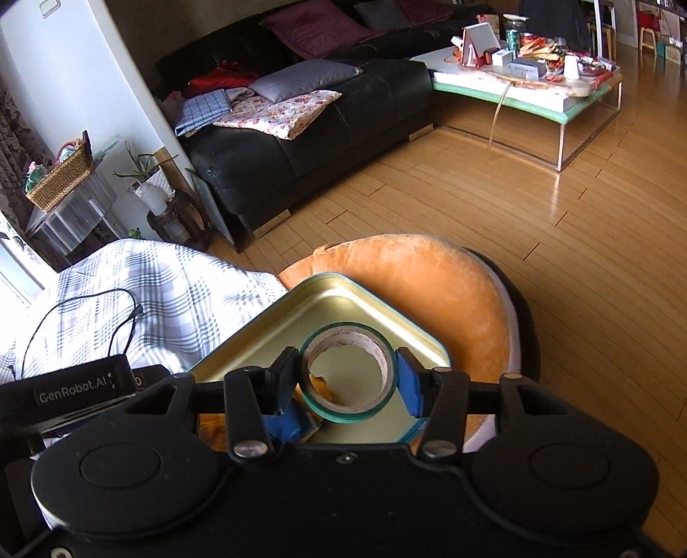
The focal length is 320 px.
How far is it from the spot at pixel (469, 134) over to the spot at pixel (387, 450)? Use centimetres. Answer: 147.1 cm
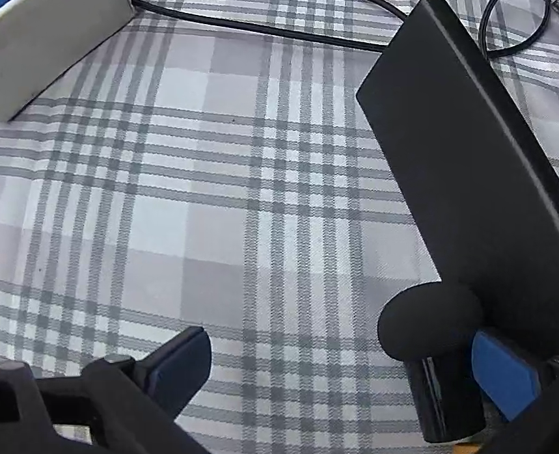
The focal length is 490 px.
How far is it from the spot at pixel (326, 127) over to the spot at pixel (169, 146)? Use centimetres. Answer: 7.3 cm
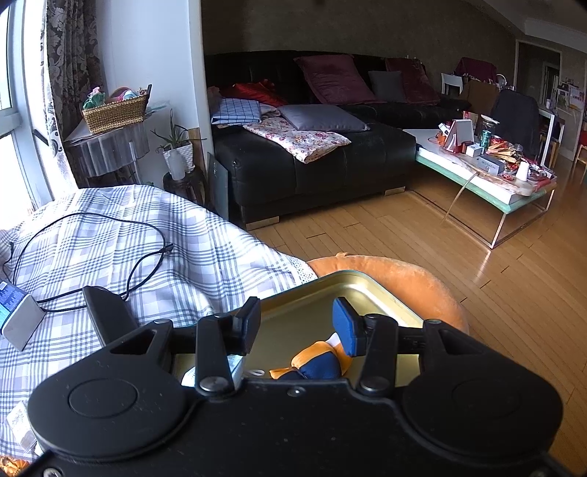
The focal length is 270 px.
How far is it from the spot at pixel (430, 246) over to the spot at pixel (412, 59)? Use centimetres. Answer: 266.1 cm
